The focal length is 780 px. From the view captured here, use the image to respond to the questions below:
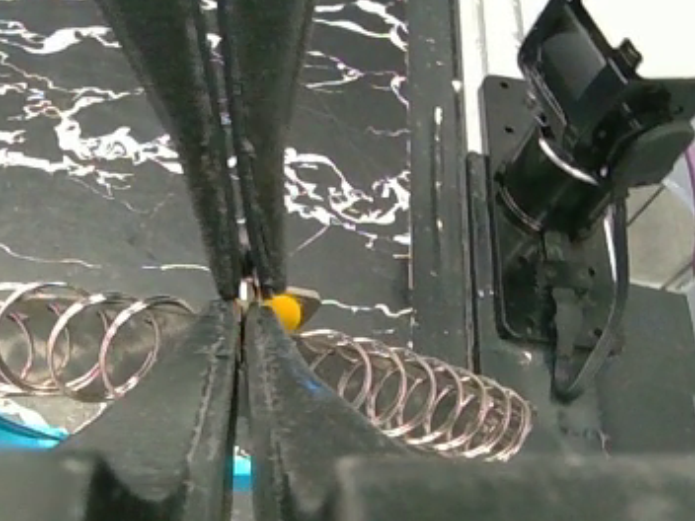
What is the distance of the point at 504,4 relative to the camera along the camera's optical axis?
0.597m

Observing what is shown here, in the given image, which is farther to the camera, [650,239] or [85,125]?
[650,239]

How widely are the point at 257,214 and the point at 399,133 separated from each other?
381 mm

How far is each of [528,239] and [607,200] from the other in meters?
0.049

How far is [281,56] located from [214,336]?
0.044 metres

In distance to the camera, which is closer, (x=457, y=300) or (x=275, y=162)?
(x=275, y=162)

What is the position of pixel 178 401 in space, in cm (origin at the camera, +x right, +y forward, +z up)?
(-2.0, 9.1, -1.7)

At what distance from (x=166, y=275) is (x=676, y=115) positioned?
263 millimetres

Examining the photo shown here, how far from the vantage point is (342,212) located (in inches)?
18.11

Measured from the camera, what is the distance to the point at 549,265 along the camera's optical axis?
0.461 m

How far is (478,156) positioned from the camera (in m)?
0.507

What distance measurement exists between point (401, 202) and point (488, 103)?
0.108 meters

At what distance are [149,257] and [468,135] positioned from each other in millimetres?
229

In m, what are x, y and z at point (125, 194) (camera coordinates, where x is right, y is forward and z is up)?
(-0.127, 0.432, 0.038)

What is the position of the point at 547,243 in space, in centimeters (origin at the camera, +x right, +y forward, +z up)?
(11.5, 46.9, 1.0)

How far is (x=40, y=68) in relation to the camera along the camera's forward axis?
18.32 inches

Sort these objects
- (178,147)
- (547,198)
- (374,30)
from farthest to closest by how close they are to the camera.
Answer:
(374,30), (547,198), (178,147)

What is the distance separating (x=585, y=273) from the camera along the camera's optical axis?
0.465 m

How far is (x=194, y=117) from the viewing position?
0.120 metres

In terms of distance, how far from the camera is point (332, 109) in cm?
50.2

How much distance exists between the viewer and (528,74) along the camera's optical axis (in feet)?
1.333

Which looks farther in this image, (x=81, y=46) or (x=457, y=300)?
(x=81, y=46)

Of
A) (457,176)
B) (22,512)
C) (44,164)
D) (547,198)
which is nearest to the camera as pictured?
(22,512)
